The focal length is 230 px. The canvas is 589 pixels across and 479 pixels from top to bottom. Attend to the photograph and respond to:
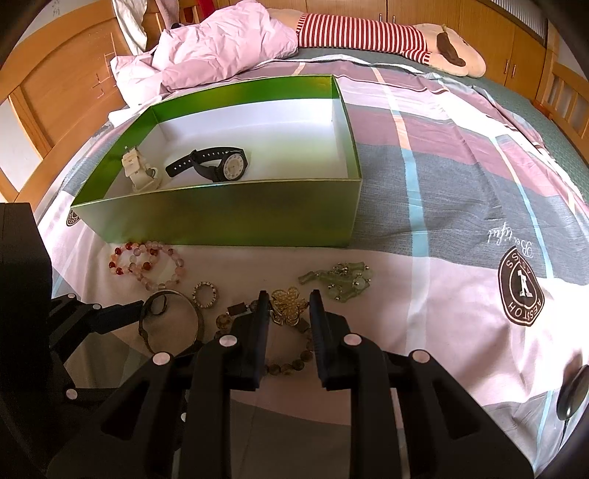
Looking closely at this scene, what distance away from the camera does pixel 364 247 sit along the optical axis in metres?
0.171

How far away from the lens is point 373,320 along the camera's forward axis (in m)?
0.142

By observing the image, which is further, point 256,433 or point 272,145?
point 272,145

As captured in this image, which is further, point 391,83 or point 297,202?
point 391,83

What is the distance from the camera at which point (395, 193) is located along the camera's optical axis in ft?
0.659

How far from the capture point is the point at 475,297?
0.448ft

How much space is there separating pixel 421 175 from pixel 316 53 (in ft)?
2.144

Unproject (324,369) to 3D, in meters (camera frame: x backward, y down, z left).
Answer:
(-0.066, 0.043, -0.011)

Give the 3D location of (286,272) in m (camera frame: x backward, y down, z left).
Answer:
(-0.169, 0.024, 0.003)

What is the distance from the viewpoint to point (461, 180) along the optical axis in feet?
0.667

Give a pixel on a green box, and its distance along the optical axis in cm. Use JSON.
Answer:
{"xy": [220, 217], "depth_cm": 15.2}

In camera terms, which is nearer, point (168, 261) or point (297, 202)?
point (297, 202)

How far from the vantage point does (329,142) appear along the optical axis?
0.251 meters

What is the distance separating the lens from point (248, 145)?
26.3cm

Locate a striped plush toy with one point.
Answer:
[387, 35]

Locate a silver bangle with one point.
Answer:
(170, 320)

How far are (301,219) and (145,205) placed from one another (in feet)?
0.380

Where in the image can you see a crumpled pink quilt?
(220, 40)

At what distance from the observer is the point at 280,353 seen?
138mm

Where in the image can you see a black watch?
[217,165]

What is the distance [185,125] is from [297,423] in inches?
14.75

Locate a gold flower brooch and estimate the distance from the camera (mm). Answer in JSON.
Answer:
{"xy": [289, 306], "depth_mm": 131}

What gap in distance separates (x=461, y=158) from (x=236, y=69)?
0.548m
